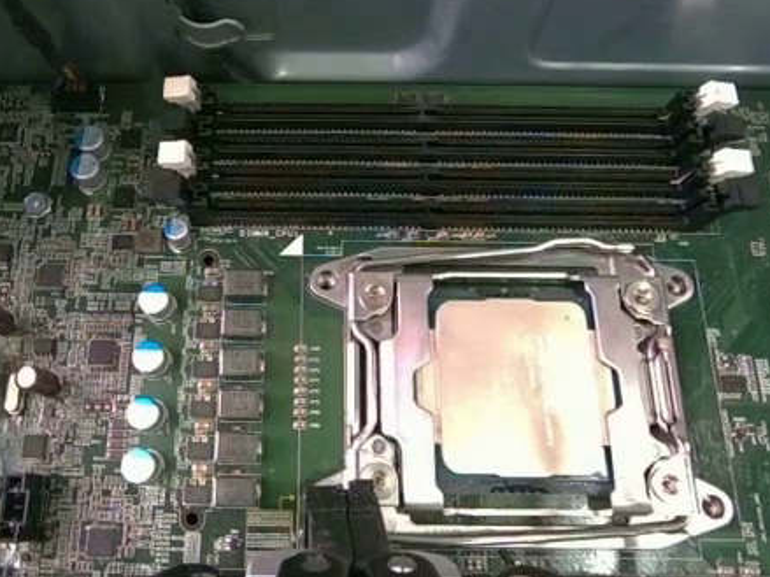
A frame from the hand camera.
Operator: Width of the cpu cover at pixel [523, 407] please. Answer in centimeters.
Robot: 4.9 centimeters
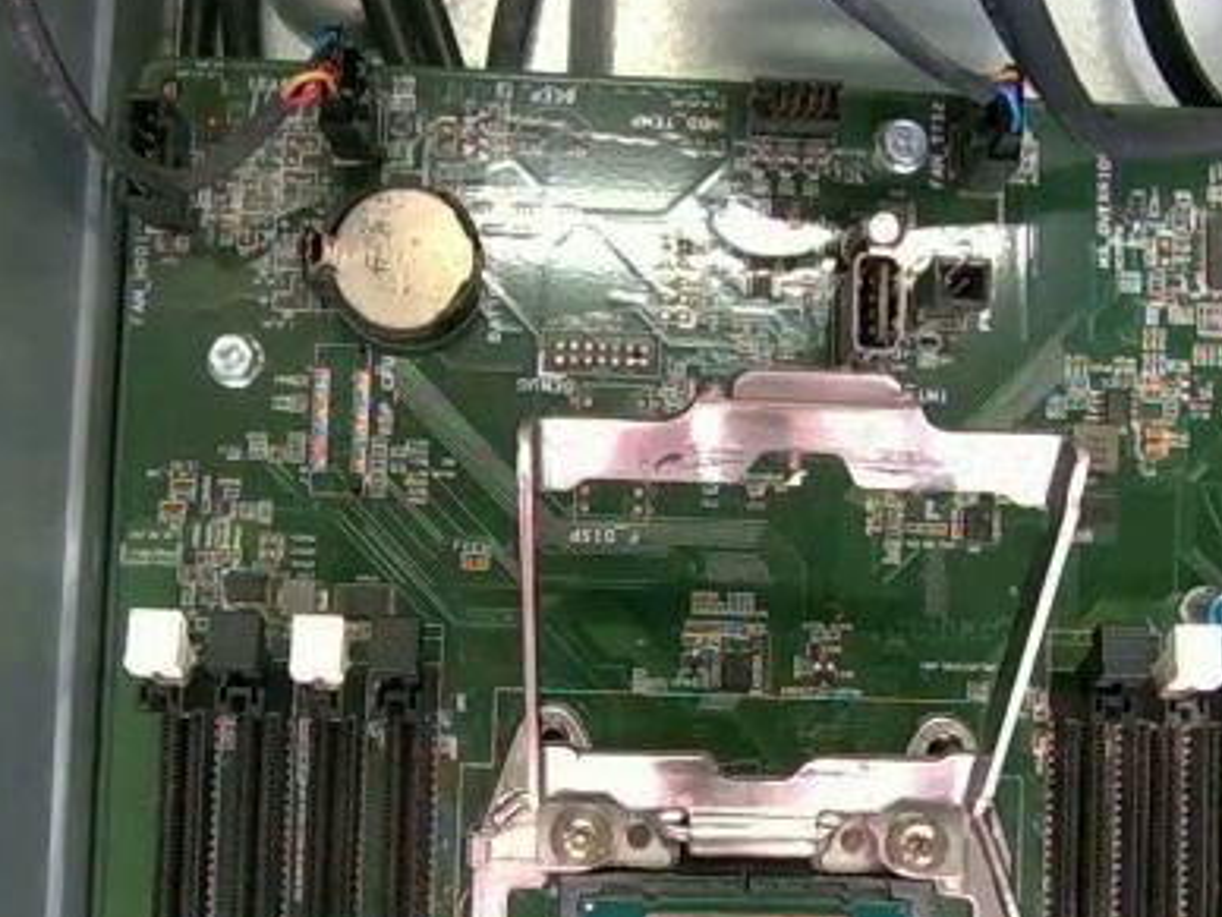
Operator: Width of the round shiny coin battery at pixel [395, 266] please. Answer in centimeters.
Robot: 2.3 centimeters
